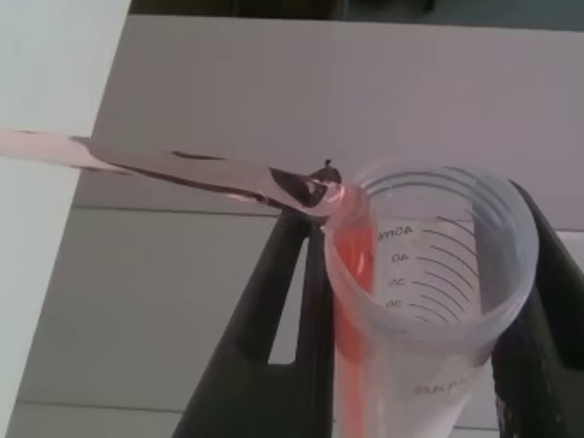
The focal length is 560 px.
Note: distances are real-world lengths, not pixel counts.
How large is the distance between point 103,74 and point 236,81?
764mm

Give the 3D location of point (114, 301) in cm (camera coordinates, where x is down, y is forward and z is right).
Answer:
(15.8, 111.6, -33.6)

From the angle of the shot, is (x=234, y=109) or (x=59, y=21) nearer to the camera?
(x=59, y=21)

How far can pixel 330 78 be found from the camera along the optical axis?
3.654ft

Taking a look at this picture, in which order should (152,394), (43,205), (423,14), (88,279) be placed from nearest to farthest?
(43,205)
(152,394)
(88,279)
(423,14)

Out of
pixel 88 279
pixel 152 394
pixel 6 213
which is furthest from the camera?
pixel 88 279

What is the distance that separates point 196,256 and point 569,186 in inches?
30.33

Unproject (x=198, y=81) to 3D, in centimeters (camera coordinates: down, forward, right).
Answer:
(-27.7, 115.2, -18.4)

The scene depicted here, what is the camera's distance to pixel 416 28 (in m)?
1.083

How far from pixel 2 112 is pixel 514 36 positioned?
3.328ft

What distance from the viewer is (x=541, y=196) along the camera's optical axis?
109.2cm

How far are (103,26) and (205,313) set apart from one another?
760mm

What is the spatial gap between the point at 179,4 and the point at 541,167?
2.114 meters

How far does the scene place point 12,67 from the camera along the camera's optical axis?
306 millimetres

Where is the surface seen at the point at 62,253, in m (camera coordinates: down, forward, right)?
(0.068, 1.171, -0.451)

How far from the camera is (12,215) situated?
1.007ft

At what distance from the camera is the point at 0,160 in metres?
0.298

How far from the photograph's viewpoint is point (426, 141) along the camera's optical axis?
3.621ft

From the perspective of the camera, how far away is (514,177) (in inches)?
43.03

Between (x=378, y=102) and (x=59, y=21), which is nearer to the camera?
(x=59, y=21)

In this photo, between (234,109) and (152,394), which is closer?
(152,394)

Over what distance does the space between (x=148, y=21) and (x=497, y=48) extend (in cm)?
70.1

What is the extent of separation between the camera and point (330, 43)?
1106 millimetres
